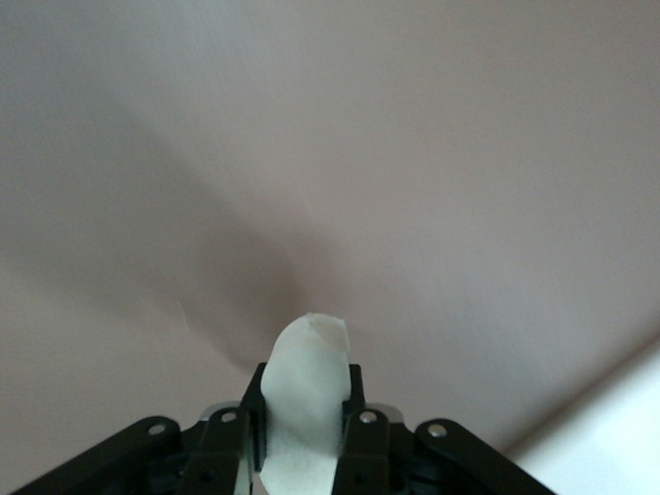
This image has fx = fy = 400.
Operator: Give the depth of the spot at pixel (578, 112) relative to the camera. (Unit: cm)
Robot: 18.6 centimetres
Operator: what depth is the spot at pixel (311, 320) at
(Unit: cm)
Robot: 14.7 centimetres
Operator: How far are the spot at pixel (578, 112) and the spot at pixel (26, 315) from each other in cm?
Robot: 28.0 centimetres
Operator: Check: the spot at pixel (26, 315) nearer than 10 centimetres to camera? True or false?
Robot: False
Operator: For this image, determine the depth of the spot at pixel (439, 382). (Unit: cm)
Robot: 21.0 centimetres
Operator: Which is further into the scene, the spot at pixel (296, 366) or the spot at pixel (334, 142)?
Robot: The spot at pixel (334, 142)
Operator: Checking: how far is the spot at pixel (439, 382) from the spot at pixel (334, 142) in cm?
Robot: 13.4 centimetres
